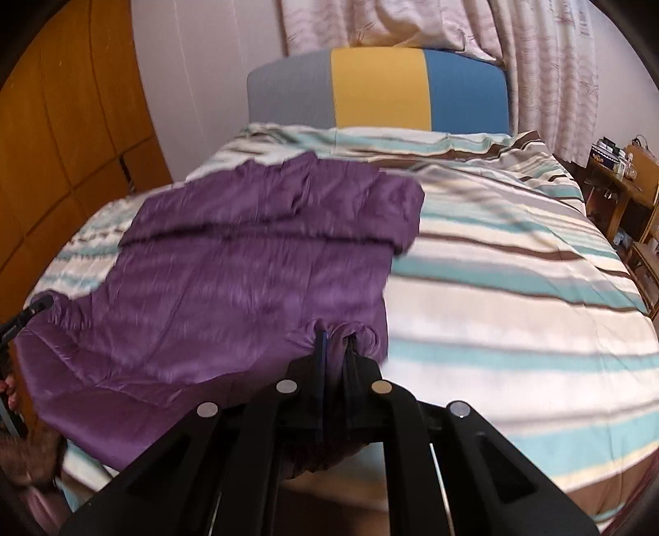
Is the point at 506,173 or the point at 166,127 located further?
the point at 166,127

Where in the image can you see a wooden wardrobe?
(61, 144)

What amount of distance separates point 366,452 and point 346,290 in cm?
14.5

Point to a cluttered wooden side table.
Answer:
[621,181]

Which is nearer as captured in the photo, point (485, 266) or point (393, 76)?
point (485, 266)

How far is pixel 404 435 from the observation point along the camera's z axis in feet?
0.175

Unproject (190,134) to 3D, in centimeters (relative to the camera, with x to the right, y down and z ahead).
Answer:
(-93.6, -95.3, 132.0)

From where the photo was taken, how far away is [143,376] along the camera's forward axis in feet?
0.582

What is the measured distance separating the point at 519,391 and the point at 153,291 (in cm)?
40.2

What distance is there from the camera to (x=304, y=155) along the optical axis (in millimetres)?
482

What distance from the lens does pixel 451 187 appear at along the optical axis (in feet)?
1.273

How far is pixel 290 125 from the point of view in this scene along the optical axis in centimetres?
92.3

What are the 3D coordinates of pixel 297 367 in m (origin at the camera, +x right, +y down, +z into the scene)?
(-0.011, 0.033, 0.087)

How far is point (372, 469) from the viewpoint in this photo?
5.15 inches

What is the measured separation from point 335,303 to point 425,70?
3.425 ft

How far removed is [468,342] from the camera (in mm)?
198

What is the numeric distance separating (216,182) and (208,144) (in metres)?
1.262

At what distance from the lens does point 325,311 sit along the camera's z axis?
0.738 ft

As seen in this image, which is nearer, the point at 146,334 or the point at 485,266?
the point at 146,334
